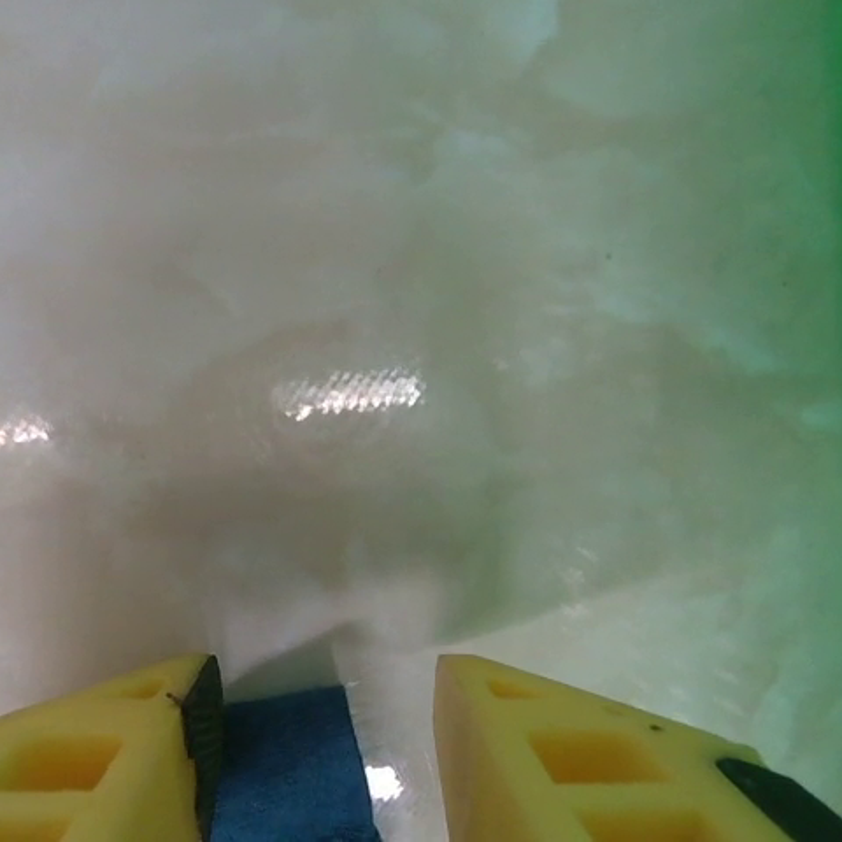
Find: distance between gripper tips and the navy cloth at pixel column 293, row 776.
14 millimeters, roughly.
